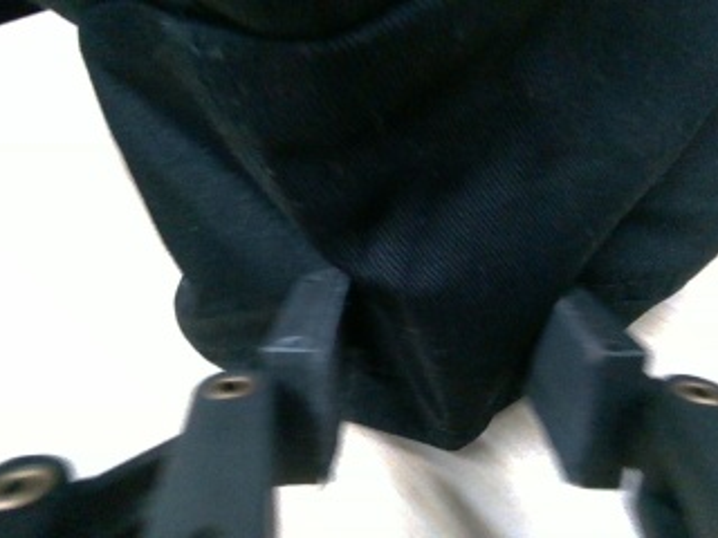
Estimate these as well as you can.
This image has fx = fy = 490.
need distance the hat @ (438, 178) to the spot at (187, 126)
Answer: It comes to 4 cm.
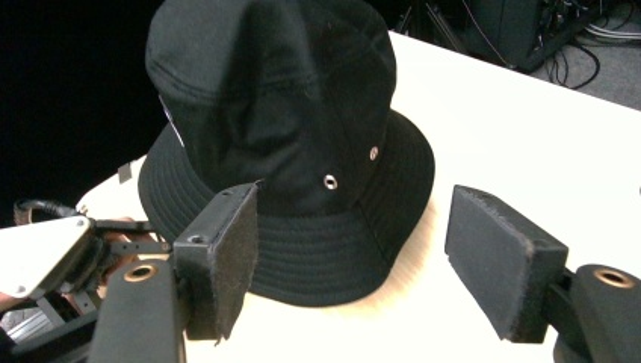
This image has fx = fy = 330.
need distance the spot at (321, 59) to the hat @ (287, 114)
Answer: It comes to 4 cm.
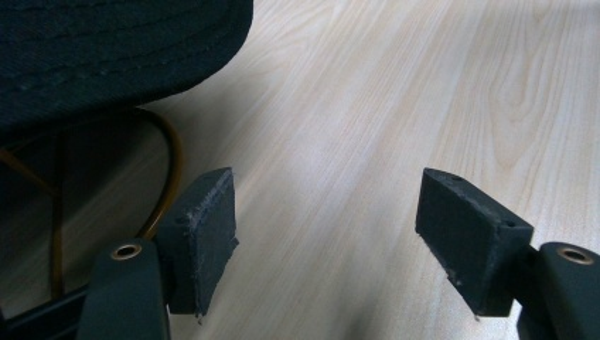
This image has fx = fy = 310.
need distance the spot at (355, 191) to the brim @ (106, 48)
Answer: It comes to 13 cm.
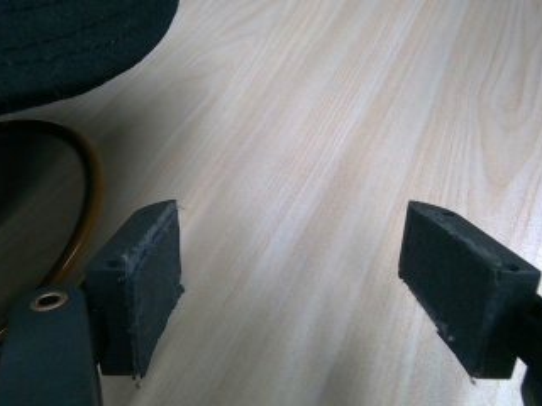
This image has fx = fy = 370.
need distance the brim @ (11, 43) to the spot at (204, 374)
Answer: It comes to 11 cm.
